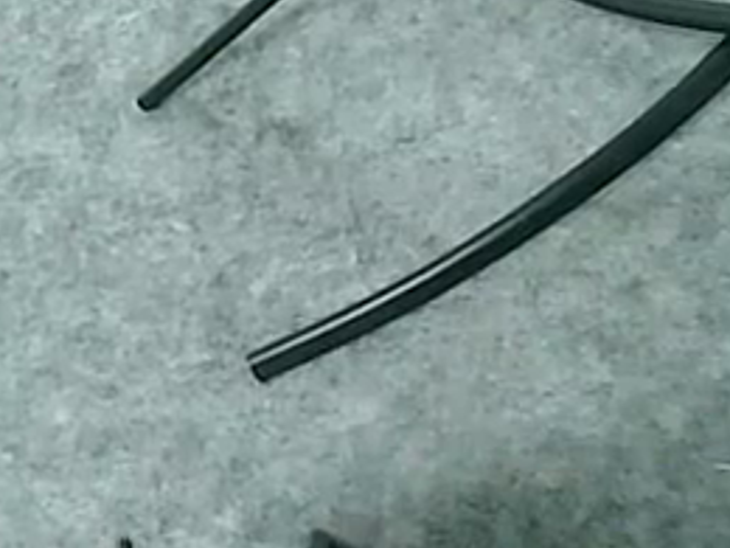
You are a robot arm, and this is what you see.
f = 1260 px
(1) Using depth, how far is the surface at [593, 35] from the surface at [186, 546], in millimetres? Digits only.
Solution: 94
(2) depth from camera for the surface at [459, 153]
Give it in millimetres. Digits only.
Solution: 188
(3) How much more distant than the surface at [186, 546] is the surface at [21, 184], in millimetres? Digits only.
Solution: 34
